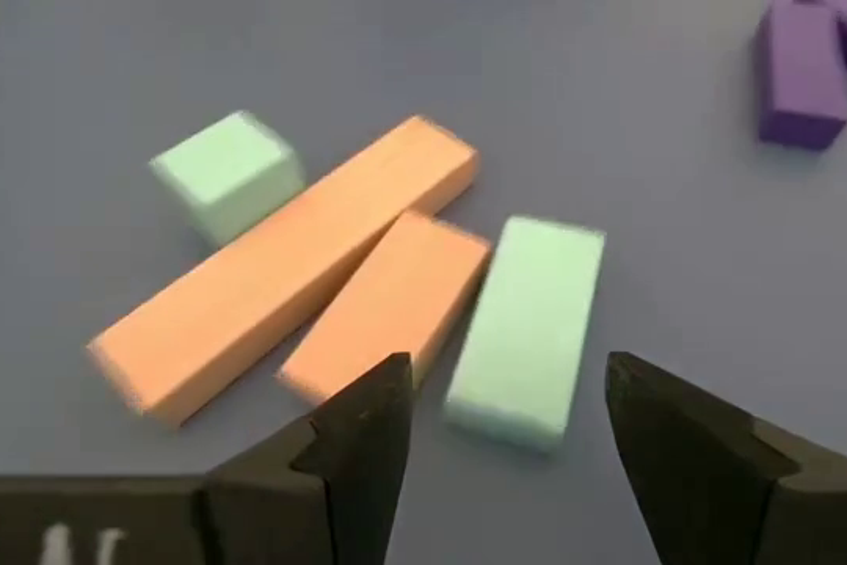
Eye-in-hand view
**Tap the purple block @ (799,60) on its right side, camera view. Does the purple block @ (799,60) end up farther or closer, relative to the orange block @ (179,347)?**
closer

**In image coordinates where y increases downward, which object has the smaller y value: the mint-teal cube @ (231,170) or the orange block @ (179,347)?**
the mint-teal cube

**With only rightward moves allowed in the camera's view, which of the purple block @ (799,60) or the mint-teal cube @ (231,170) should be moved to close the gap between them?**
the mint-teal cube

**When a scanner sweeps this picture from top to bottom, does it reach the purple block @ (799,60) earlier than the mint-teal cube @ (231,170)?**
yes

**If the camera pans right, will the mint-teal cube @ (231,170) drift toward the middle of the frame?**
no

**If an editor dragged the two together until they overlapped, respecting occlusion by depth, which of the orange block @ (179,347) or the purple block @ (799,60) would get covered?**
the purple block

